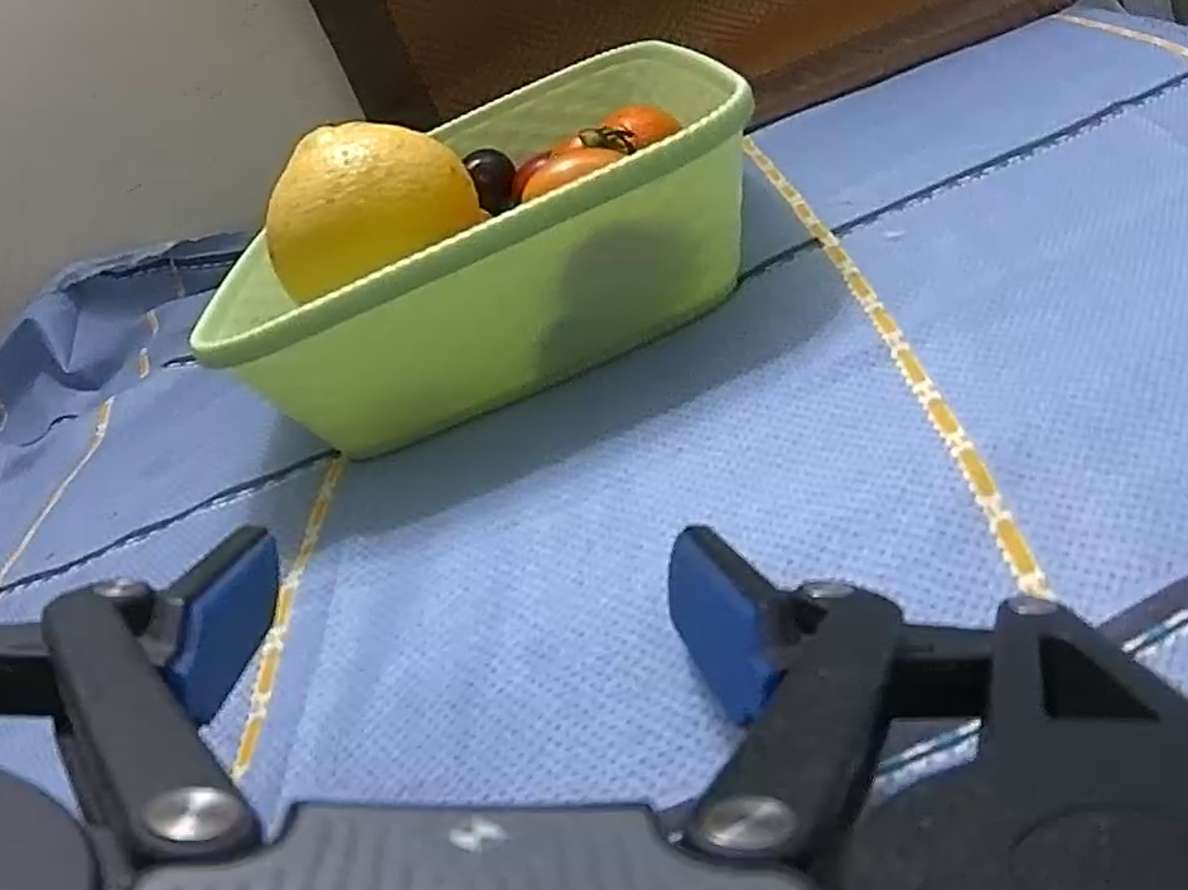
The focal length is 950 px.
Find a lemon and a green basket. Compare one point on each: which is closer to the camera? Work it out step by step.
Lemon: pixel (362, 193), depth ≈ 26.9 cm
Green basket: pixel (621, 256), depth ≈ 24.0 cm
Compare the depths: 24.0 < 26.9
Answer: green basket
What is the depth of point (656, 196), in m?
0.230
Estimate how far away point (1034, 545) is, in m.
0.136
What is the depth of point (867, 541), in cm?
15.7
